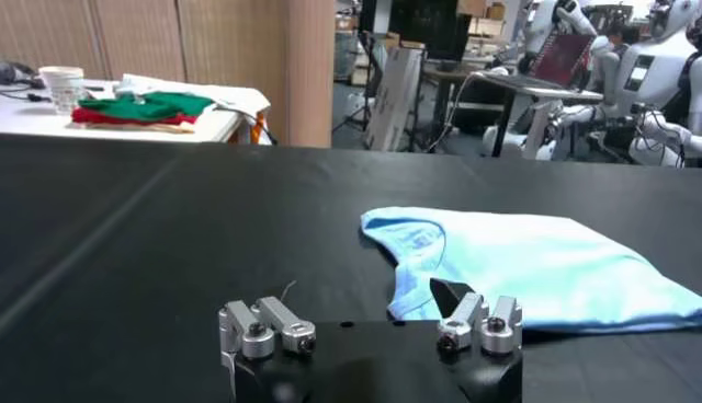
Taking the T-shirt @ (527, 263) as the reference, the point at (250, 33) is farther away by 53.3 inches.
The estimated depth of the point at (283, 202) from the camera is 19.6 inches.
The distance from the T-shirt @ (527, 263) to the point at (250, 33) is 68.3 inches.
In the real scene, the point at (462, 265) and the point at (273, 67) are separated by 69.1 inches, point to point.
